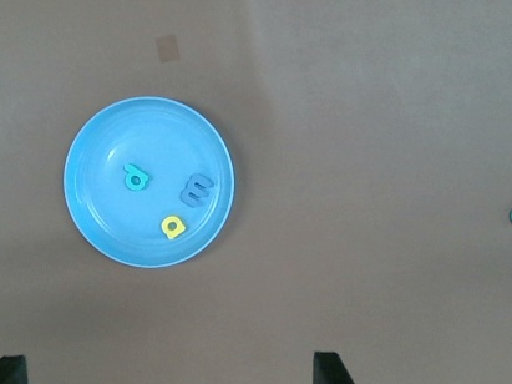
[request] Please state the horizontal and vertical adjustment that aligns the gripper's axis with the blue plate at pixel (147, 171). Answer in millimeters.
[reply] The gripper should go 56 mm to the left and 36 mm up.
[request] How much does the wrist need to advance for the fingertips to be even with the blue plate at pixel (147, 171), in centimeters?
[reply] 41.3 cm from the fingertips.
